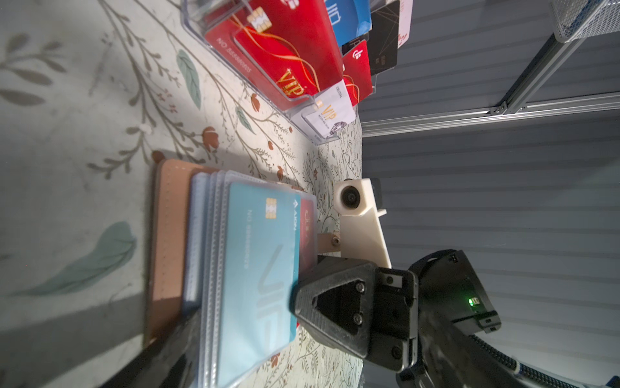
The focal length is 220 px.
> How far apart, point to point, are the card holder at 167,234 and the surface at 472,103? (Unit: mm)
863 millimetres
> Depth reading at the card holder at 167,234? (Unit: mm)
86 millimetres
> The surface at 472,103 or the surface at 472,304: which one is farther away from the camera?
the surface at 472,103
